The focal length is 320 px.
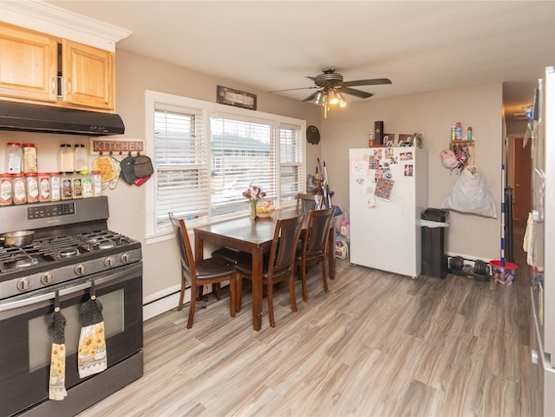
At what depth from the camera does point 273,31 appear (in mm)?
2377

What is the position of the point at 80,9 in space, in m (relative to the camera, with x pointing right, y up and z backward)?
(-1.26, 1.27, -1.97)

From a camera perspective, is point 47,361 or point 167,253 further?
point 167,253

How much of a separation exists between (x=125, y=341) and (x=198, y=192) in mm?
1751

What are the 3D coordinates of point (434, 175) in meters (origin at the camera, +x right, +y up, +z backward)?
(2.19, 0.46, -4.46)

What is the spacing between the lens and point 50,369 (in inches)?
65.4

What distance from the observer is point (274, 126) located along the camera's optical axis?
4.40 metres

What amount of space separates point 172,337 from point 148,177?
1431 millimetres

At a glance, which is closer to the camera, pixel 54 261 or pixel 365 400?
pixel 54 261

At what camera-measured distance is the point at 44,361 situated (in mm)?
1657

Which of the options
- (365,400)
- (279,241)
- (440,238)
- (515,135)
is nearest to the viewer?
(365,400)

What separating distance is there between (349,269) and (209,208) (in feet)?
7.07

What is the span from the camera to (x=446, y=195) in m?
4.39

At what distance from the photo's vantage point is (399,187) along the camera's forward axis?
3998mm

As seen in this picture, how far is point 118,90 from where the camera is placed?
2.65m

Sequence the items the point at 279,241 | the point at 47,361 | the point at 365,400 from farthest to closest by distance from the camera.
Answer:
the point at 279,241
the point at 365,400
the point at 47,361

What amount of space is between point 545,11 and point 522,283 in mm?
3079

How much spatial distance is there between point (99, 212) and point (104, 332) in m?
0.99

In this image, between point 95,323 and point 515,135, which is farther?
point 515,135

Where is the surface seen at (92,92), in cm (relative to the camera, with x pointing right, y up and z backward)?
(-129, 81, -216)

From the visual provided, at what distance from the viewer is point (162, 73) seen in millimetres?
2979

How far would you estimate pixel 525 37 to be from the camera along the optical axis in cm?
256

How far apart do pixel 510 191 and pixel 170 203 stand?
14.6ft
